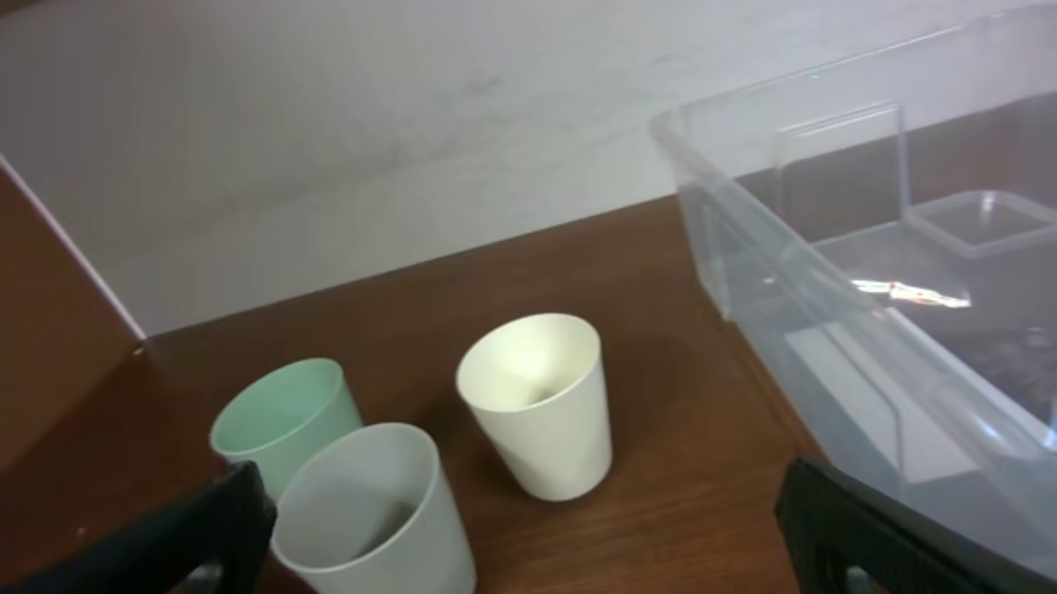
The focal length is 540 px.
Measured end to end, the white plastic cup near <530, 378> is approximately 102mm.
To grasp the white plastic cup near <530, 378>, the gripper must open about 65mm.
